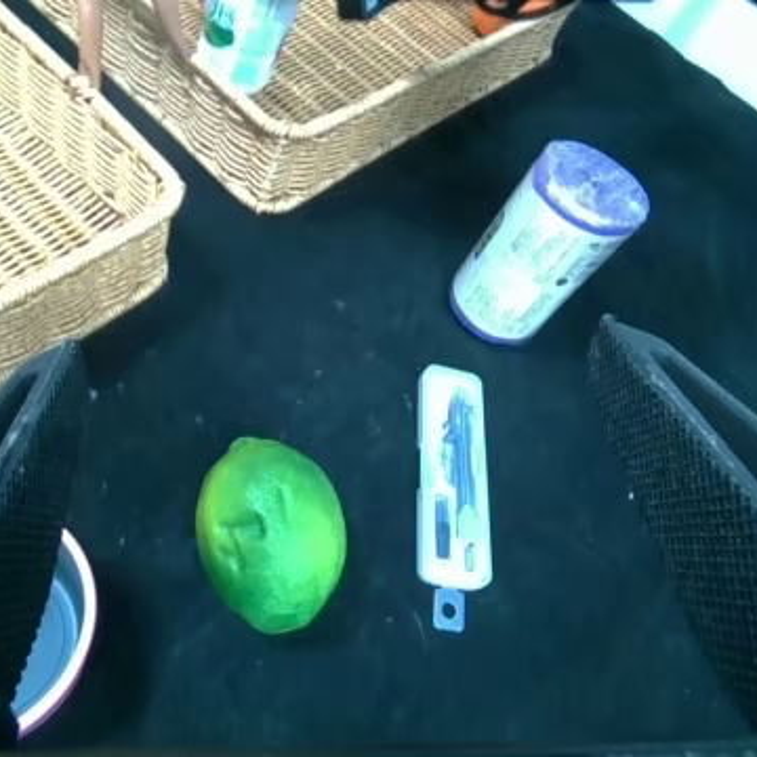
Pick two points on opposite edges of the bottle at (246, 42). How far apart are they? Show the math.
Actual size ≈ 4.8 cm
Endpoints: (201, 35), (280, 48)
Apparent size = √((280 − 201)² + (48 − 35)²) = 80 px
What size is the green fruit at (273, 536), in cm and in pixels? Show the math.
Actual size ≈ 7.1 cm
Endpoints: (204, 481), (335, 586)
Apparent size = √((335 − 204)² + (586 − 481)²) = 168 px
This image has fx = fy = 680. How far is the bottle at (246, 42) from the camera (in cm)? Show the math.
Distance from the camera = focal length × actual size / apparent size = 680 × 4.8 / 80 = 40.8 cm
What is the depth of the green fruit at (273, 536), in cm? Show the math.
Distance from the camera = focal length × actual size / apparent size = 680 × 7.1 / 168 = 28.7 cm
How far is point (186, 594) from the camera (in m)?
0.312
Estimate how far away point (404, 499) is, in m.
0.364
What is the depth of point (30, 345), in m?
0.336
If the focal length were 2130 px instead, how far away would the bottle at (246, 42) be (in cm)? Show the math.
Distance from the camera = focal length × actual size / apparent size = 2130 × 4.8 / 80 = 127.8 cm
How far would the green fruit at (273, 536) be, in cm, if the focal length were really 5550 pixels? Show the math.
Distance from the camera = focal length × actual size / apparent size = 5550 × 7.1 / 168 = 234.6 cm
